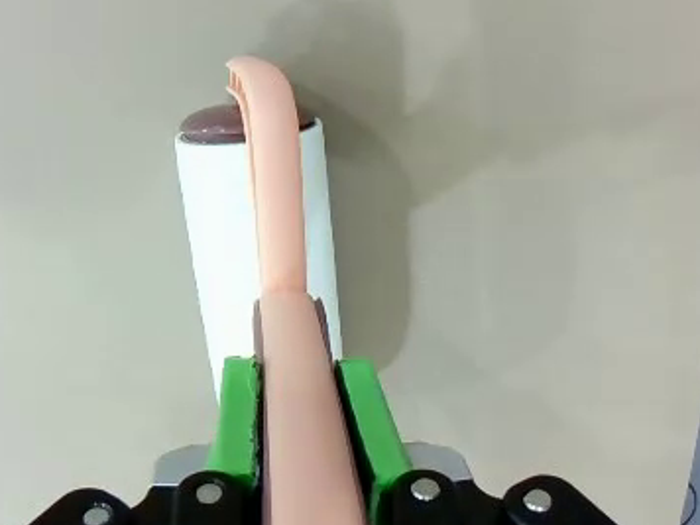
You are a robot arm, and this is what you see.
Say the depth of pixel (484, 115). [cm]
20.6
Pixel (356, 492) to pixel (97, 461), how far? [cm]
25.9
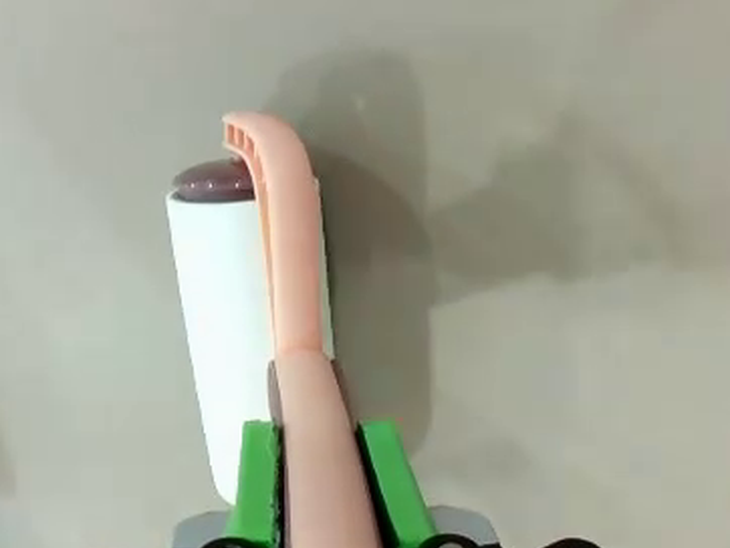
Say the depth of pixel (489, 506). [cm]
23.5
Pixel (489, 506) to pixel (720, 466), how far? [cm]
8.0
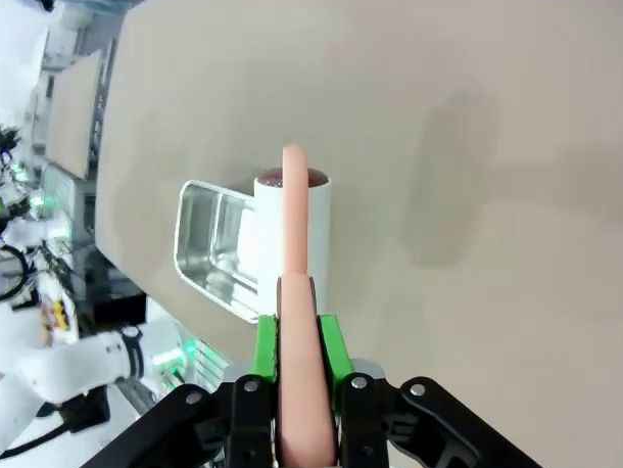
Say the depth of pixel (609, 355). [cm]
21.0
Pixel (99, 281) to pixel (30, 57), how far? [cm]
346.6
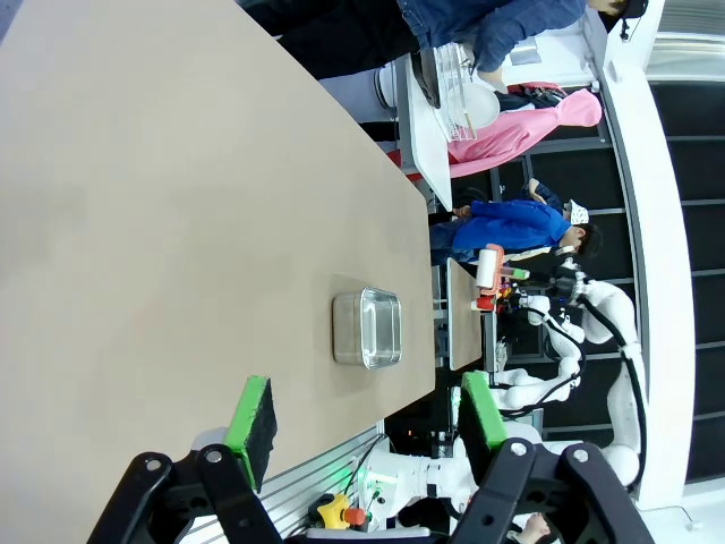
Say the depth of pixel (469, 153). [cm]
217.2
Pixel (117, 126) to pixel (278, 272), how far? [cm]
27.1
